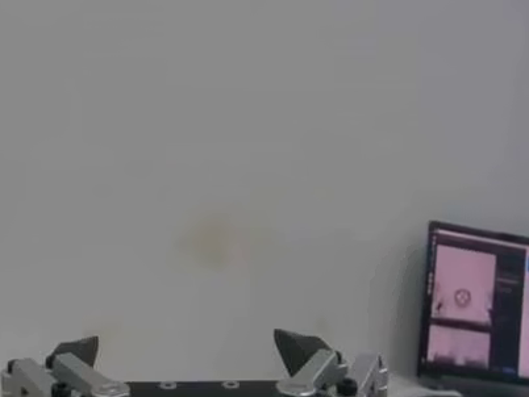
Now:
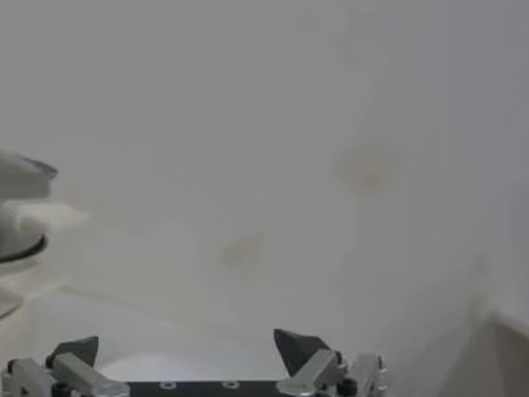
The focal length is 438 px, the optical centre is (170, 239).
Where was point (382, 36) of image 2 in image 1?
[204, 123]
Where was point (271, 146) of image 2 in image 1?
[113, 231]
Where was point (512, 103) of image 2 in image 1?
[321, 178]
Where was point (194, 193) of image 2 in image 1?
[37, 286]
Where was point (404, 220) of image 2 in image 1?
[248, 291]
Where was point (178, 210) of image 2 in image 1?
[21, 306]
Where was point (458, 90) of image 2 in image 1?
[276, 169]
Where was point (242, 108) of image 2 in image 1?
[80, 195]
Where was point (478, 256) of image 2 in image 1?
[316, 318]
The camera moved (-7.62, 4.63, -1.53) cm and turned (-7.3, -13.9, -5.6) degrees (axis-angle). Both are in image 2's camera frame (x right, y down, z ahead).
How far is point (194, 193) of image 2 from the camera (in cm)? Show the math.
Same point in image 1: (37, 286)
Lens distortion: small
Without the rotation = (37, 286) rotated by (7.3, 13.9, 5.6) degrees = (146, 222)
Parallax in x = 146 - 194 = -48 px
Pixels from centre = 146 - 170 = -24 px
Depth = (focal length · move right - pixels from centre · move ahead) / parallax = (438 · (-7.62) - (-24) · (-1.53)) / (-48) = (-3337.56 - 36.72) / (-48) = -3374.28 / (-48) = 70.3 cm
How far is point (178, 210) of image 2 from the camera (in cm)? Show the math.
Same point in image 1: (21, 306)
Lens distortion: small
Without the rotation = (21, 306) rotated by (7.3, 13.9, 5.6) degrees = (131, 239)
Parallax in x = 131 - 178 = -47 px
Pixels from centre = 131 - 170 = -39 px
Depth = (focal length · move right - pixels from centre · move ahead) / parallax = (438 · (-7.62) - (-39) · (-1.53)) / (-47) = (-3337.56 - 59.67) / (-47) = -3397.23 / (-47) = 72.3 cm
